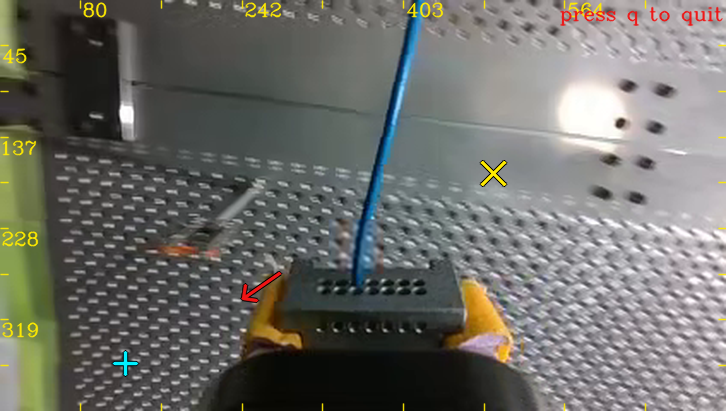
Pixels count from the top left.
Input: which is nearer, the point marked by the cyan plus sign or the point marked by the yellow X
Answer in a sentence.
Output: Between the point marked by the cyan plus sign and the point marked by the yellow X, the one closer to the camera is the point marked by the yellow X.
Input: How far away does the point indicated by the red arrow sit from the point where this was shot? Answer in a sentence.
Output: Along the camera's viewing axis, the point indicated by the red arrow is 49.6 cm out.
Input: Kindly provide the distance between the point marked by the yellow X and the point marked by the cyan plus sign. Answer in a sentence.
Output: The estimated distance from the point marked by the cyan plus sign to the point marked by the yellow X is 40.7 cm.
